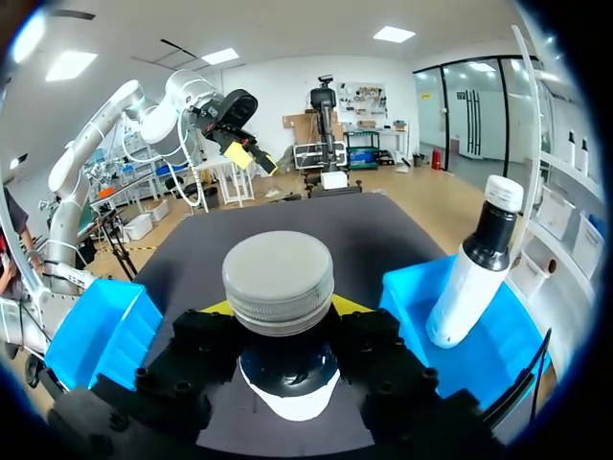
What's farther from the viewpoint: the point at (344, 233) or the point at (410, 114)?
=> The point at (410, 114)
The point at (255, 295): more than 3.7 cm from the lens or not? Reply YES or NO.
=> YES
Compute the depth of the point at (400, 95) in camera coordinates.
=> 343.8 cm
